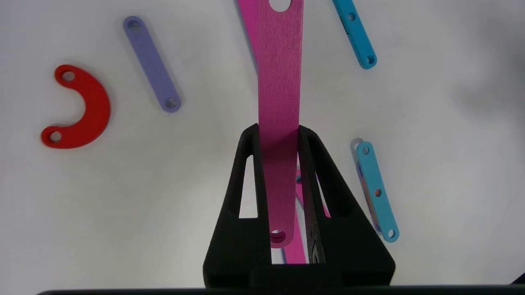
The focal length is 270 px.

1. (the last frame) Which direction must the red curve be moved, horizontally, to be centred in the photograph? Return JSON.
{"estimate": "right"}
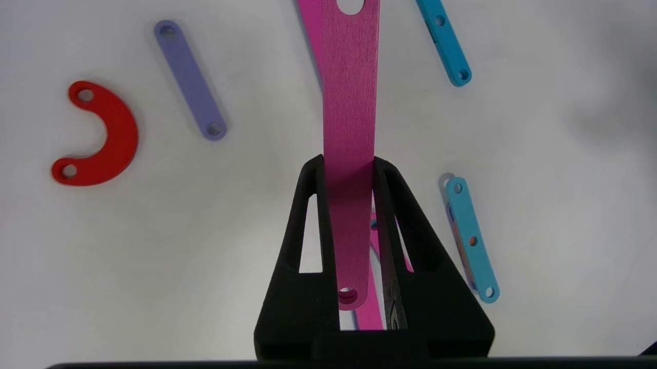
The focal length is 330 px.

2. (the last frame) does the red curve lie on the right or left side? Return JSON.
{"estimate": "left"}
